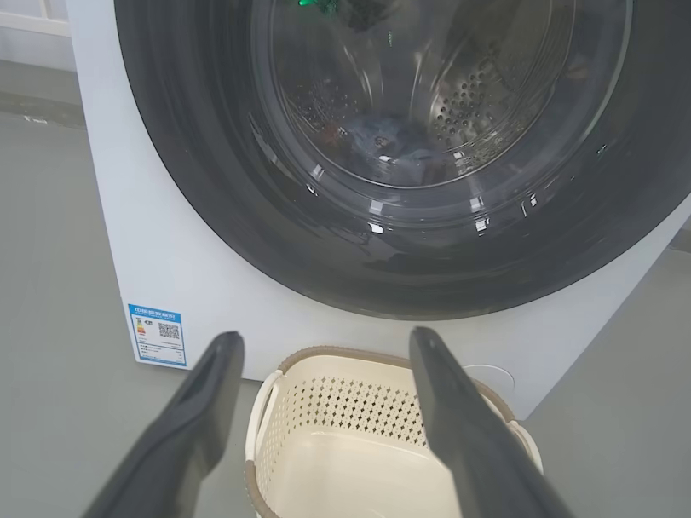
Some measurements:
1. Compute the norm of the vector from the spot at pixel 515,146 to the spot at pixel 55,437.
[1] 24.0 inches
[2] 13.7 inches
1
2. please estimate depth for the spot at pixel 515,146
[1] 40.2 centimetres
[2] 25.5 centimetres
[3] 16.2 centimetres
1
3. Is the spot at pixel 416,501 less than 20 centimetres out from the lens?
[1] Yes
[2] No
2
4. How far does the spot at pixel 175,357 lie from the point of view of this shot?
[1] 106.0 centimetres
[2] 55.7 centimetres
2
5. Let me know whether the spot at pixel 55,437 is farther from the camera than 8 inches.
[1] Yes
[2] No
1
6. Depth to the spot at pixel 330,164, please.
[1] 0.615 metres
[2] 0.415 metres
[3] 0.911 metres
2
